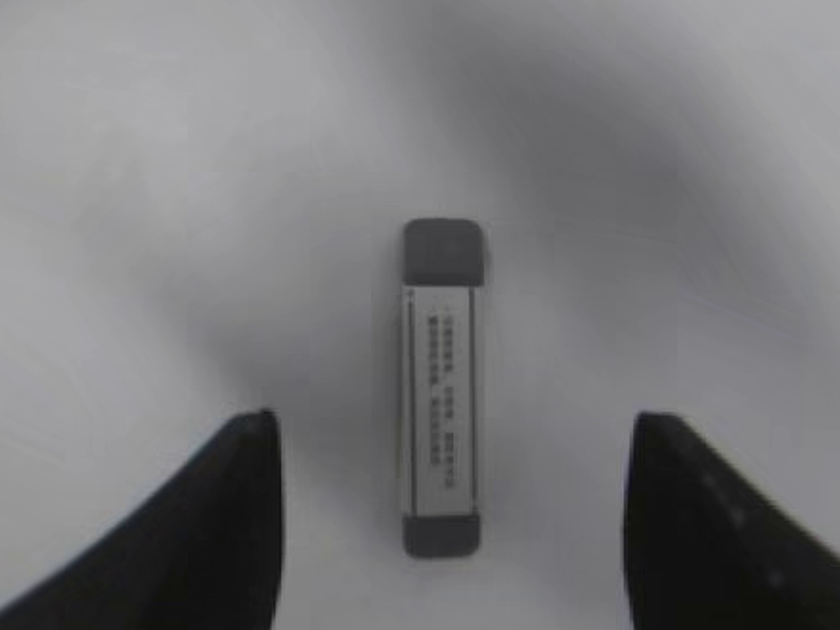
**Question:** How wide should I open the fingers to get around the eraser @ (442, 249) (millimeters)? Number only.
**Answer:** 16

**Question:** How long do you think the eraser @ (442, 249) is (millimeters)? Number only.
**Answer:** 71

